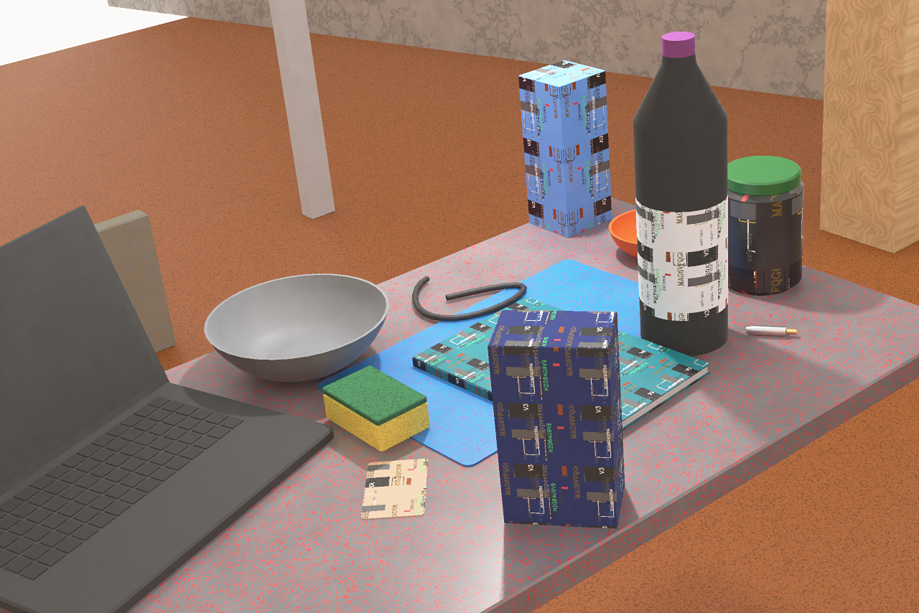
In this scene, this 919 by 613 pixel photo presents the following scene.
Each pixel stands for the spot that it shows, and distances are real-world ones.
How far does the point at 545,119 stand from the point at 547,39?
130.72 inches

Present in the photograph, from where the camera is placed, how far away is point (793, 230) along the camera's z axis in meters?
1.399

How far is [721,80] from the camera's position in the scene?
14.493ft

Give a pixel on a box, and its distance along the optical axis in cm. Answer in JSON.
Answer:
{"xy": [566, 147], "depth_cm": 156.0}

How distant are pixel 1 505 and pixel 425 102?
3.516 m

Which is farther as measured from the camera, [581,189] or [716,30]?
[716,30]

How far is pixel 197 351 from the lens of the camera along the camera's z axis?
3.088 meters

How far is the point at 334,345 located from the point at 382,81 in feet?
11.603

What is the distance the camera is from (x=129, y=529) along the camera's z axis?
1.131 metres

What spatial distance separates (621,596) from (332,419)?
1.051m

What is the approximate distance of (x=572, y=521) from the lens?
109.4cm

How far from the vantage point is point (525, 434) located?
106.5cm

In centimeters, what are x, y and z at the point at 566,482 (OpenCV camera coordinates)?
(8.6, 14.1, 107.7)

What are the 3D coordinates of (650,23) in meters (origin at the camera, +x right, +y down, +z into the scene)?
(0.642, -0.951, 4.498)

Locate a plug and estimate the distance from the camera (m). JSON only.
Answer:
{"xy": [770, 331], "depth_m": 1.344}

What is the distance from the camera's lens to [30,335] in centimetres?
124.1

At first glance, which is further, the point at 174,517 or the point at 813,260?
the point at 813,260

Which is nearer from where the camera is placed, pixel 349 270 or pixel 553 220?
pixel 553 220

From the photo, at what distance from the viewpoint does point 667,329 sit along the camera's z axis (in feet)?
4.322
